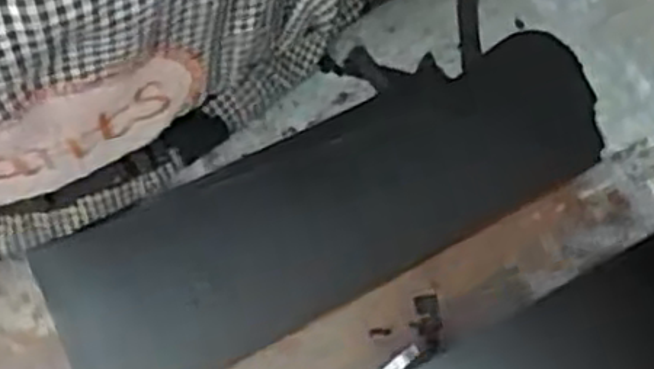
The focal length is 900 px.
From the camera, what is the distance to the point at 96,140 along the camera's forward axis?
1.016 feet

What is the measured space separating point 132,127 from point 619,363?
0.591 feet

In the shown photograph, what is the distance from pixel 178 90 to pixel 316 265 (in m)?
0.130

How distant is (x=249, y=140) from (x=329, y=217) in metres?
0.054

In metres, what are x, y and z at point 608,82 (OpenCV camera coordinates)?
(0.135, -0.049, 0.431)

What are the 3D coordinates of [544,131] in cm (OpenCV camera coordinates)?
(10.3, -2.5, 42.6)

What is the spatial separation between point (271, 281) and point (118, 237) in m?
0.073

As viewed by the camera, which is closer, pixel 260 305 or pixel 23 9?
pixel 23 9

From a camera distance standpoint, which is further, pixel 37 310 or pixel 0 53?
pixel 37 310

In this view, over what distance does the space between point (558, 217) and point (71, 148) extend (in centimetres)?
22.3

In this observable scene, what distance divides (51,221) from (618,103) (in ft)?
0.872

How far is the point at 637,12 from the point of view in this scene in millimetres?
437

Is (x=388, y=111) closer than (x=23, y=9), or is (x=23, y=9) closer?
(x=23, y=9)

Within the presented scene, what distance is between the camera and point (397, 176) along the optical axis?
42.3 cm

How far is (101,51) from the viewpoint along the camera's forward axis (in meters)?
0.250

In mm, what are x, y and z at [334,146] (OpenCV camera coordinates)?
(4, -18, 428)

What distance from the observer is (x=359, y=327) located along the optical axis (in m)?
0.404

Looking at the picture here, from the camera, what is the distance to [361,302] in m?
0.408

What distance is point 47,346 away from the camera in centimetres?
40.3

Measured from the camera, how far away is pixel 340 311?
407mm

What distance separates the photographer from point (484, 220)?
16.34 inches
